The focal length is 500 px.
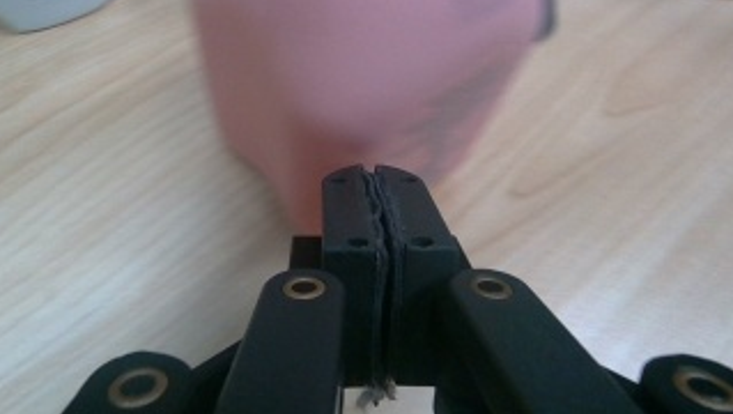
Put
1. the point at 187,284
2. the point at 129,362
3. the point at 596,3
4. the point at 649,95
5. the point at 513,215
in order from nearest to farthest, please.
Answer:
1. the point at 129,362
2. the point at 187,284
3. the point at 513,215
4. the point at 649,95
5. the point at 596,3

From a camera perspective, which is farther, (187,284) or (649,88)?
(649,88)

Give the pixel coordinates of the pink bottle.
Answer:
(368, 37)

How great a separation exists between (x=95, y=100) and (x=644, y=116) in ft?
0.677

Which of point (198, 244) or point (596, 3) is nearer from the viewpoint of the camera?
point (198, 244)

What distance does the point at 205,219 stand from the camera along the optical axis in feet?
0.501

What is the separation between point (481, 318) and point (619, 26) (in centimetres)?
20.7

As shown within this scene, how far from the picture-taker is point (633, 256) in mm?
171

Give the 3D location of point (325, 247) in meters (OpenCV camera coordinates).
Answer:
(-0.007, 0.006, 0.080)

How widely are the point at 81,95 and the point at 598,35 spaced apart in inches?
8.31

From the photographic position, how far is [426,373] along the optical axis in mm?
86

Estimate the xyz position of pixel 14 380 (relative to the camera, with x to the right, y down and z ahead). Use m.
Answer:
(-0.092, 0.046, 0.123)

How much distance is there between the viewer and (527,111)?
19.5 centimetres

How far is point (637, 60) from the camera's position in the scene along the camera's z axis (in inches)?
8.57

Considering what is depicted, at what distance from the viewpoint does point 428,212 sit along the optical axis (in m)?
0.093

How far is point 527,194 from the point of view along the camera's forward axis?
0.578 ft

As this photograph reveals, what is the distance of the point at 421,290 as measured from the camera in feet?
0.271
